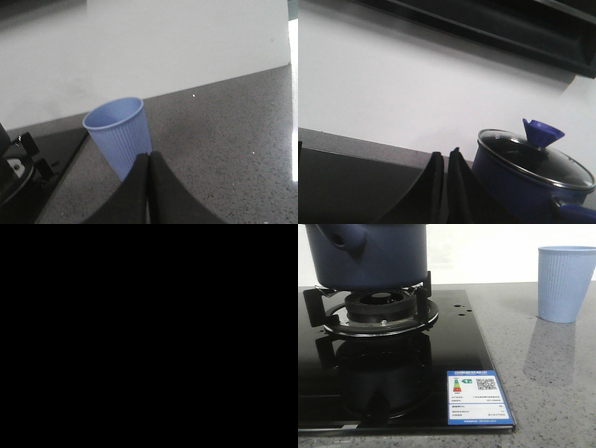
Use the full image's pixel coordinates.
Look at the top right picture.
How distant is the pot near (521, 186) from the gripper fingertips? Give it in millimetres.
About 196 millimetres straight-line.
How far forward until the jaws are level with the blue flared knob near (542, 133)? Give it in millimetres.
184 millimetres in the pointing direction.
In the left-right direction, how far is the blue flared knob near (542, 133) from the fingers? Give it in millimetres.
135 millimetres right, more or less.
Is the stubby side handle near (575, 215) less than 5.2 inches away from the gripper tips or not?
no
